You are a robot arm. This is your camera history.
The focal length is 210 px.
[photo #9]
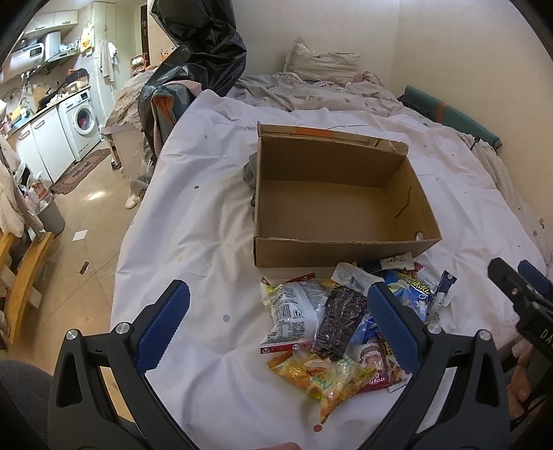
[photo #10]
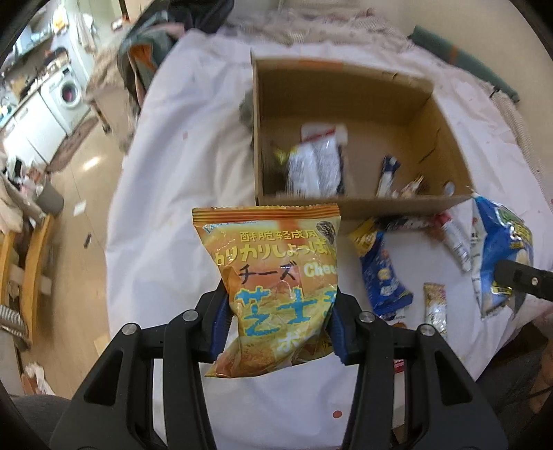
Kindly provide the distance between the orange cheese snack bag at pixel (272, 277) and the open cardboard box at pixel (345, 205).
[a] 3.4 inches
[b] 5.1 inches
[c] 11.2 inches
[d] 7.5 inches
b
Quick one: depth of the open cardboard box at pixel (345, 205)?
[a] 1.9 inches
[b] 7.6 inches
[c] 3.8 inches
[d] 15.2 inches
b
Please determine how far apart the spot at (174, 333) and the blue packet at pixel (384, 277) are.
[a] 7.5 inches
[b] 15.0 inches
a
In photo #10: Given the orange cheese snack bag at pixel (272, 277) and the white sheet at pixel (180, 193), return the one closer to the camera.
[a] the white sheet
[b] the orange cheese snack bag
b
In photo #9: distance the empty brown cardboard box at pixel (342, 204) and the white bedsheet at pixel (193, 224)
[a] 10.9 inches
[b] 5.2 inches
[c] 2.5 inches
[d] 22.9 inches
a
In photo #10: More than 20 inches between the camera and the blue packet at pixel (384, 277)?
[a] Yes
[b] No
b
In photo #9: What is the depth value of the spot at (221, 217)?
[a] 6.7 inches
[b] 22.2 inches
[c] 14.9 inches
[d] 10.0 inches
c
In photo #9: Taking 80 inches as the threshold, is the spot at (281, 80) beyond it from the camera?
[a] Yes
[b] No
b
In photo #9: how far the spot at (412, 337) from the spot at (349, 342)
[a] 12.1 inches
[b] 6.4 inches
b
